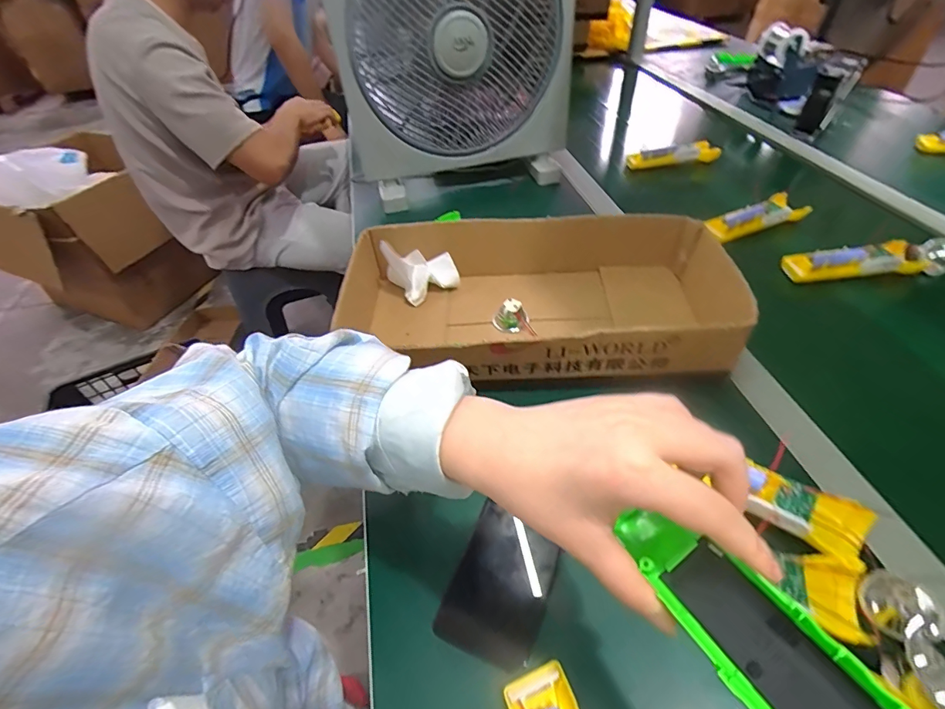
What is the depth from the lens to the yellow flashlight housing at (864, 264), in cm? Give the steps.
Edges: (780, 268), (921, 257)
Physical size parallel to the image plane: about 18.8 cm
Apparent size = sqrt((921 - 780)^2 + (268 - 257)^2) = 141 px
Focal length: about 450 px
Depth = focal length * physical size / apparent size = 450 * 18.8 / 141 = 60.0 cm
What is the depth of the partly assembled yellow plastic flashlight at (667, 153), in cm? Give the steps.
Edges: (625, 160), (722, 150)
Physical size parallel to the image plane: about 18.4 cm
Apparent size = sqrt((722 - 625)^2 + (160 - 150)^2) = 98 px
Depth = focal length * physical size / apparent size = 450 * 18.4 / 98 = 84.5 cm
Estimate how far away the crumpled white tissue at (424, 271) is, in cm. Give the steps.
Edges: (386, 273), (459, 273)
Physical size parallel to the image plane: about 9.5 cm
Apparent size = 459 - 386 = 73 px
Depth = focal length * physical size / apparent size = 450 * 9.5 / 73 = 58.6 cm
